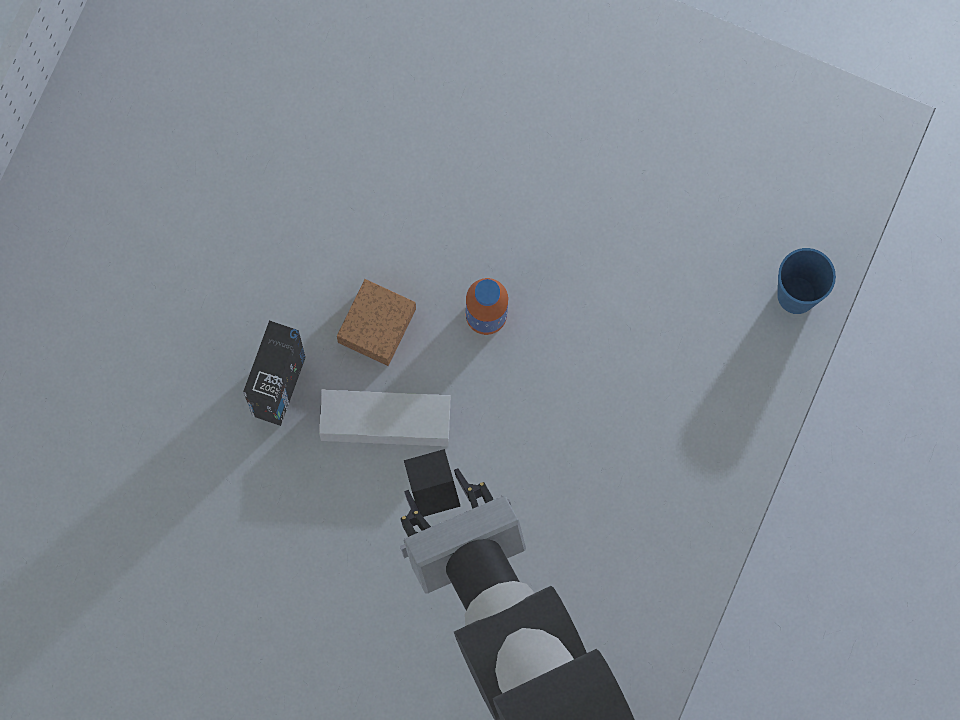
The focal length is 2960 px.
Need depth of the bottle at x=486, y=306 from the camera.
Approx. 3.53 metres
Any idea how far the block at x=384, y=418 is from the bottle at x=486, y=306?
Approx. 0.19 metres
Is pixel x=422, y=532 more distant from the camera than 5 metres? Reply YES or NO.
NO
